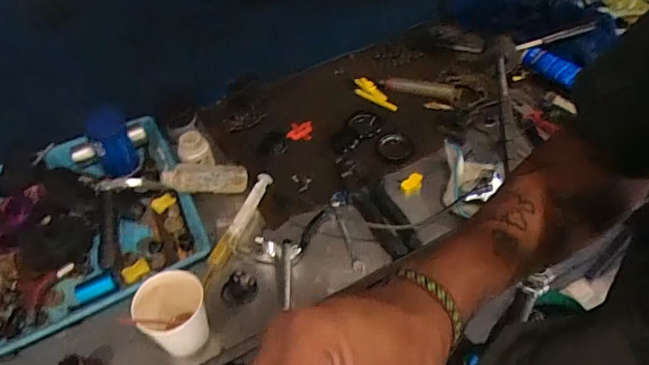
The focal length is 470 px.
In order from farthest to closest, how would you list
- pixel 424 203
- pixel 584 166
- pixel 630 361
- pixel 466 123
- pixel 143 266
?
pixel 466 123 → pixel 424 203 → pixel 143 266 → pixel 584 166 → pixel 630 361

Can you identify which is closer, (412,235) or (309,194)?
(412,235)

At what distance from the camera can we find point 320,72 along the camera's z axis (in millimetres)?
844

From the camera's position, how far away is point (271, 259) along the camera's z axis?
2.008 ft

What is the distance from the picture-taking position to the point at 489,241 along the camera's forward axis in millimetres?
297

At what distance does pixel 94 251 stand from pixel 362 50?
57.8cm

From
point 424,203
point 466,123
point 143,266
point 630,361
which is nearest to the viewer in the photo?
point 630,361

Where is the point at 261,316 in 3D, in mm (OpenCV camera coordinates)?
(-76, 162, 562)

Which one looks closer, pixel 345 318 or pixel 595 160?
pixel 345 318

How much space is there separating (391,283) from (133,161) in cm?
53.1

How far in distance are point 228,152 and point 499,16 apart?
0.611m

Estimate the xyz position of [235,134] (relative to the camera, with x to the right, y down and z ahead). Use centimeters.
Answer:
(-14.2, -7.6, 74.2)

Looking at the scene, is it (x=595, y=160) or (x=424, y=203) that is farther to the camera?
(x=424, y=203)

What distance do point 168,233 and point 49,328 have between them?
174mm

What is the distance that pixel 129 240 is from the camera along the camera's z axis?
2.046 ft

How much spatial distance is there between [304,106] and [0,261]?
19.20 inches

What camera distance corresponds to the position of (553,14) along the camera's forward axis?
3.067 ft

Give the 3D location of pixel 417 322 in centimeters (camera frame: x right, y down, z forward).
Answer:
(4.7, 7.1, 23.7)

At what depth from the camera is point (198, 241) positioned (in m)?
0.609

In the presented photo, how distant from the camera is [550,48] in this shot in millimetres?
818

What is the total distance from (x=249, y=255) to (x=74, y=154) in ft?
1.002

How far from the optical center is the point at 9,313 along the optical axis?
0.558 meters

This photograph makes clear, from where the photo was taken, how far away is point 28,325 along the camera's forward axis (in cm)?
54.7
